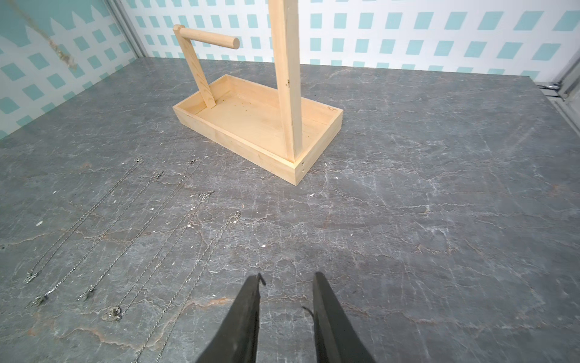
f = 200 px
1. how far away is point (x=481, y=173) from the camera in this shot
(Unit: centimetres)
30
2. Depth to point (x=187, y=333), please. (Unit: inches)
8
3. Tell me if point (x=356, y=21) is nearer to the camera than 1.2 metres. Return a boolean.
True
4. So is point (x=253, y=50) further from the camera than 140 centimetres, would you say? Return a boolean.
False
